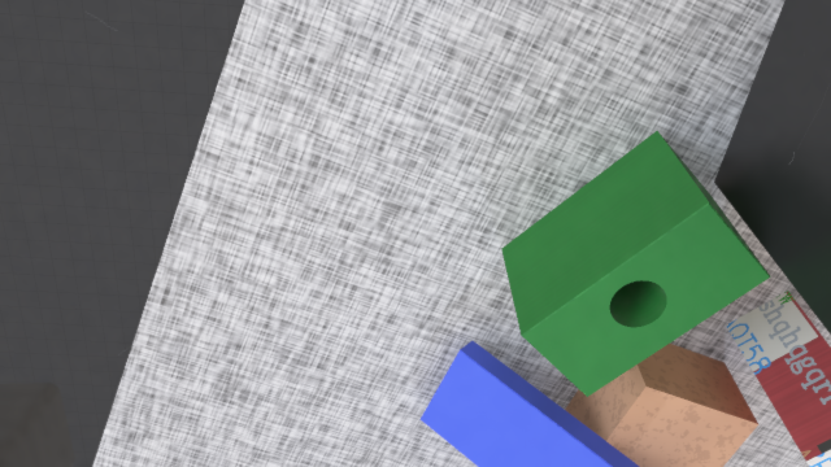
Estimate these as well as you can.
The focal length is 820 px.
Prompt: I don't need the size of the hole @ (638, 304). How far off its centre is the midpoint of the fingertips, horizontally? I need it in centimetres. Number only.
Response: 12.8

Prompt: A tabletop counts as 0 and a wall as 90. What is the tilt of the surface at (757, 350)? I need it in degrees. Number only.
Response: 90

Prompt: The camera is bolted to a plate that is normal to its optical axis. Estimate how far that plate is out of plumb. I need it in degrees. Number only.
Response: 60

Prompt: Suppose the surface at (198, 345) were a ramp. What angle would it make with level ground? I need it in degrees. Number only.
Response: 0

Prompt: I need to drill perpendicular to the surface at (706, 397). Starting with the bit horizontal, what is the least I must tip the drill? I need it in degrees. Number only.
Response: 0

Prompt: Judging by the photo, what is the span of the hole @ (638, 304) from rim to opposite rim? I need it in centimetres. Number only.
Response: 2.1

